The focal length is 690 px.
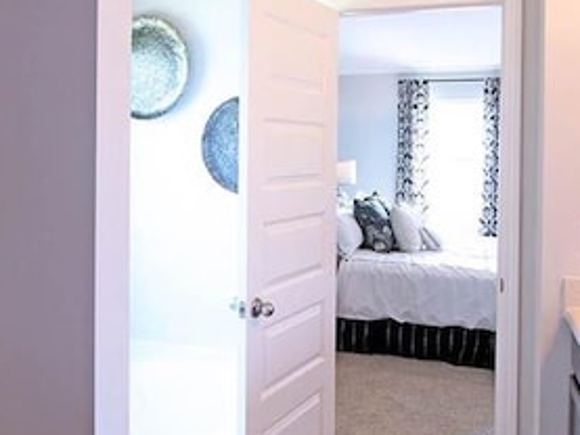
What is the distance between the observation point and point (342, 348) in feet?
16.5

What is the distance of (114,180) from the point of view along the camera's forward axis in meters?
1.46

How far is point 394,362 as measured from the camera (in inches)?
188

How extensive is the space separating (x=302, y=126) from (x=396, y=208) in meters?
3.27

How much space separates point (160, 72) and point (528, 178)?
5.37ft

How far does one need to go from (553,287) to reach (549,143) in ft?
1.69

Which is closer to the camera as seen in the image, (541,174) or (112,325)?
(112,325)

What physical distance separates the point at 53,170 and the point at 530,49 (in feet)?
6.24

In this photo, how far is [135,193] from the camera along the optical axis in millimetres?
3203

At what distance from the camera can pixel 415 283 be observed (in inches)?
189

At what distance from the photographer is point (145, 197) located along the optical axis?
3175 millimetres

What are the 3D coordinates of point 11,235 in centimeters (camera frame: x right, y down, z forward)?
(-61, 4, 151)

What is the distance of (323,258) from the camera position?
2.87 metres

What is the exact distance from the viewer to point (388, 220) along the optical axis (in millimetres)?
5656

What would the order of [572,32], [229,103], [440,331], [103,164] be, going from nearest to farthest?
[103,164], [572,32], [229,103], [440,331]

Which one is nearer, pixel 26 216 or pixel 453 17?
pixel 26 216

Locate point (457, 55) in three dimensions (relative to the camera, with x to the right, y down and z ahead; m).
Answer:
(1.58, -1.53, 6.56)

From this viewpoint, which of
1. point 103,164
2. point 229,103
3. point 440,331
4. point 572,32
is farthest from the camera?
point 440,331

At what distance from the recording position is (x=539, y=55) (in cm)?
257

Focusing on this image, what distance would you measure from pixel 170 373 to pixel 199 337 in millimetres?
202

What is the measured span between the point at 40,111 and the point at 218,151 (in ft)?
5.21

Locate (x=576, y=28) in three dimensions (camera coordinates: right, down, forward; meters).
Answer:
(0.99, -0.65, 2.41)
